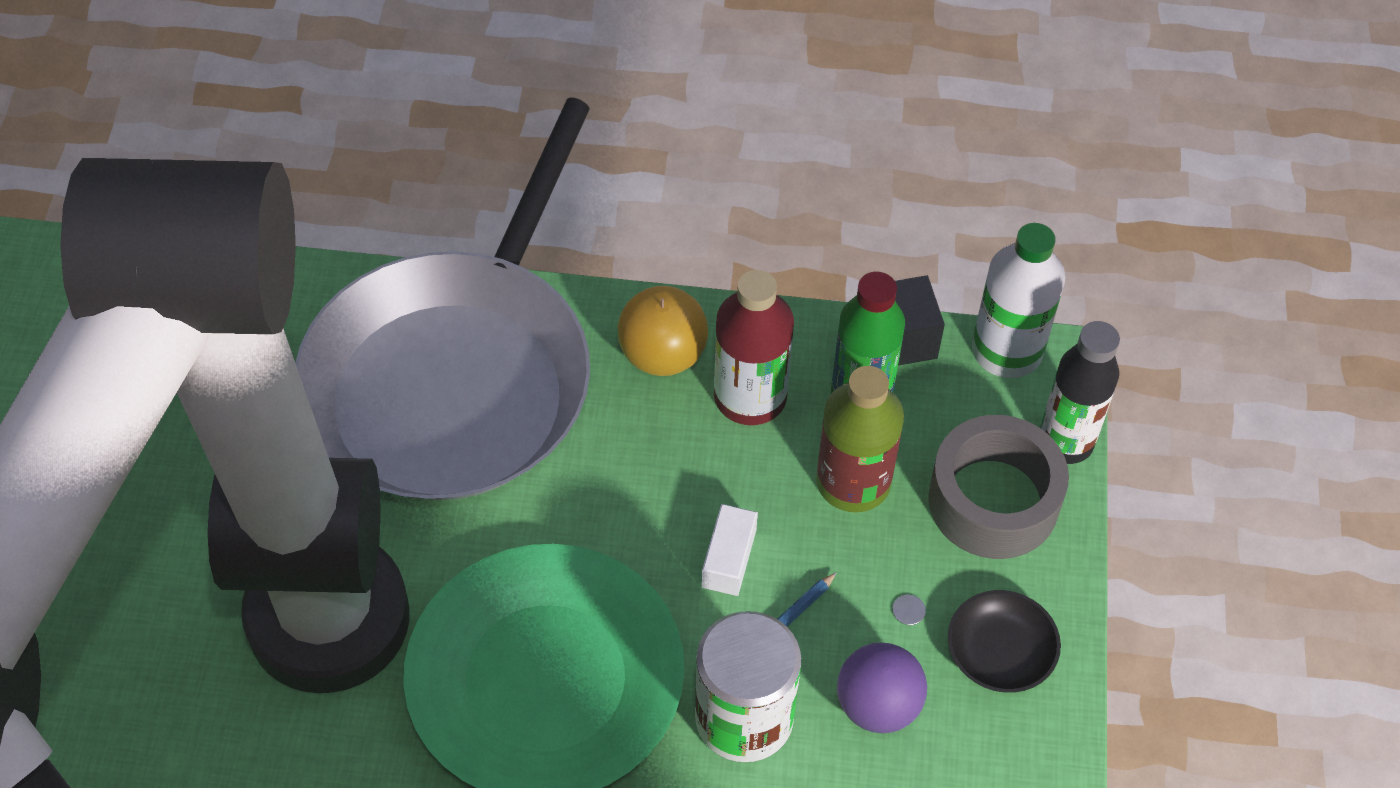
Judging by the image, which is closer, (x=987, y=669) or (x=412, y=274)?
(x=987, y=669)

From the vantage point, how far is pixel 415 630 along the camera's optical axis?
1.472m

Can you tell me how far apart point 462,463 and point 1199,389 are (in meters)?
1.294

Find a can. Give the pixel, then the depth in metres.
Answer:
(746,685), 1.354 metres

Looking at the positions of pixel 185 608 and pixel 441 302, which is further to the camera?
pixel 441 302

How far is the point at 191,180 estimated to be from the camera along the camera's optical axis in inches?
40.07

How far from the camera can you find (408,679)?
145.1cm

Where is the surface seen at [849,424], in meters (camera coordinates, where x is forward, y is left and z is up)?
(1.467, -0.113, -0.023)

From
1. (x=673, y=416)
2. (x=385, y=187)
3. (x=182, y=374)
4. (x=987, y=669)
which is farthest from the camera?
(x=385, y=187)

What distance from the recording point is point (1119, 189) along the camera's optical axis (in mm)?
2726

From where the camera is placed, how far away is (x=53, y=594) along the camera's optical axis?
3.539ft

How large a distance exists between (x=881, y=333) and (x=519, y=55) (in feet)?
4.818

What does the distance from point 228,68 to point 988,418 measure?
5.417 feet

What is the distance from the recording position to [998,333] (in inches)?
62.29

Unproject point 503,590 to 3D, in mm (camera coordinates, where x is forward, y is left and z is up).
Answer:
(1502, 152, -152)

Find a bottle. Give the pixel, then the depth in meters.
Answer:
[1019,304], 1.540 meters

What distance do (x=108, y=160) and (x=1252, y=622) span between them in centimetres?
170.5

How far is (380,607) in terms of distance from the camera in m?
1.466

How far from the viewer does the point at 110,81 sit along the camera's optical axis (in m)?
2.812
